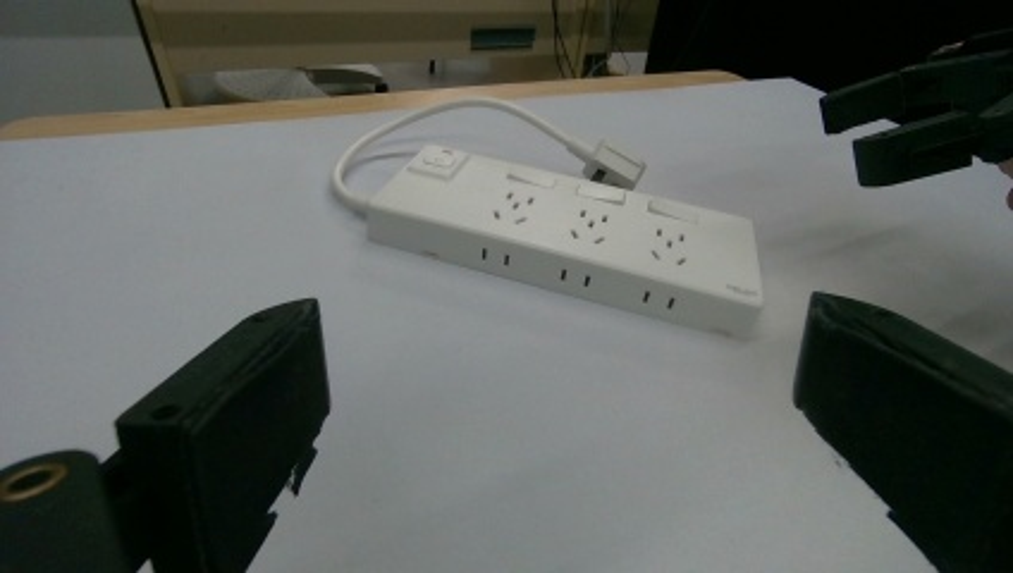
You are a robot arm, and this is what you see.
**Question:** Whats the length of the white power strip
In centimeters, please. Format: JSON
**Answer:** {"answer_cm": 21.1}

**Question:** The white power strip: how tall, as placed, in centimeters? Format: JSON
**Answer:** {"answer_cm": 2.7}

